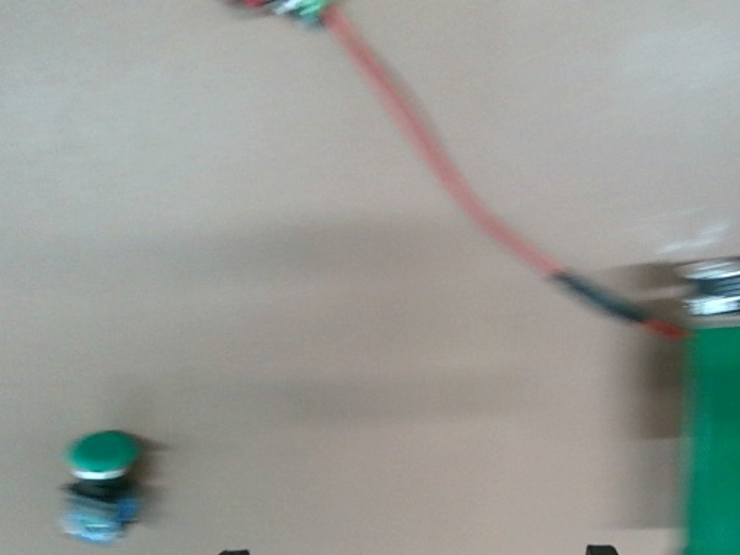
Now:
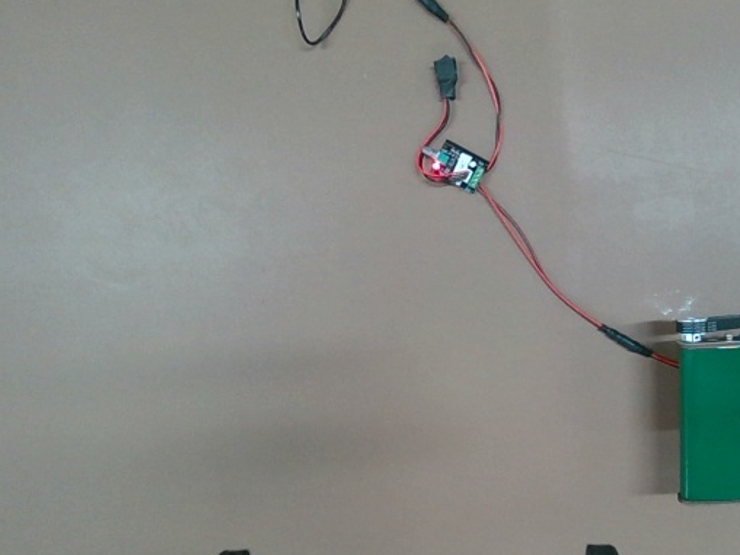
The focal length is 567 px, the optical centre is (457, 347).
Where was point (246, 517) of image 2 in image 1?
[46, 547]
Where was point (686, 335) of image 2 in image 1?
[699, 303]
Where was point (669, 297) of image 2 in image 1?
[676, 223]
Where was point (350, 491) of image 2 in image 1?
[184, 515]
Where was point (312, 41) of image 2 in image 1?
out of view
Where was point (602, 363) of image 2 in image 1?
[557, 333]
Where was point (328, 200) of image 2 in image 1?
[65, 47]
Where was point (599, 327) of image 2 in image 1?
[552, 272]
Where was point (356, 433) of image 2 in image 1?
[179, 436]
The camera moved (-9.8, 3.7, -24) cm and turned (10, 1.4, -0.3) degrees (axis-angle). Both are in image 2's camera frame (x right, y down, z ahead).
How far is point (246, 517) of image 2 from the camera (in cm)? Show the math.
In image 1: (46, 547)
Lens distortion: small
With the camera's turn undone = (46, 547) rotated by (-10, -1.4, 0.3) degrees = (-13, 670)
Shift in x = -13 - 246 = -259 px
Pixels from centre = -13 - 457 = -470 px
Depth = (focal length × move right - pixels from centre × move ahead) / shift = (567 × (-9.8) - (-470) × (-24)) / (-259) = (-5556.6 - 11280) / (-259) = -16836.6 / (-259) = 65.0 cm
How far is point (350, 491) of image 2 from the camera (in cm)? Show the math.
In image 1: (184, 515)
Lens distortion: small
With the camera's turn undone = (184, 515) rotated by (-10, -1.4, 0.3) degrees = (145, 631)
Shift in x = 145 - 350 = -205 px
Pixels from centre = 145 - 457 = -312 px
Depth = (focal length × move right - pixels from centre × move ahead) / shift = (567 × (-9.8) - (-312) × (-24)) / (-205) = (-5556.6 - 7488) / (-205) = -13044.6 / (-205) = 63.6 cm
